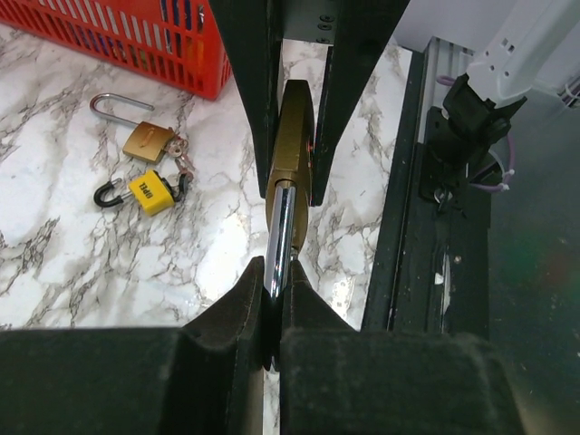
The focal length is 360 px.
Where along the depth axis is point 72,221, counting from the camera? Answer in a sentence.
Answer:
Along the camera's viewing axis, point 72,221 is 0.411 metres out.
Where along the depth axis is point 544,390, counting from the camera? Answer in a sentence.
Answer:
Along the camera's viewing axis, point 544,390 is 0.419 metres out.
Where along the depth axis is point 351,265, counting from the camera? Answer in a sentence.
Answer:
Along the camera's viewing axis, point 351,265 is 0.452 metres out.
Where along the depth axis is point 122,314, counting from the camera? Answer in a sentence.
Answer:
Along the camera's viewing axis, point 122,314 is 0.374 metres out.
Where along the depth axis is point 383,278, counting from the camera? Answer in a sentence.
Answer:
Along the camera's viewing axis, point 383,278 is 0.462 metres out.
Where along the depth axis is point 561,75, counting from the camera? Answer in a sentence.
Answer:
Along the camera's viewing axis, point 561,75 is 0.685 metres out.
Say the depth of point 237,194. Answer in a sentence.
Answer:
Seen from the camera, point 237,194 lies at a depth of 0.469 metres.
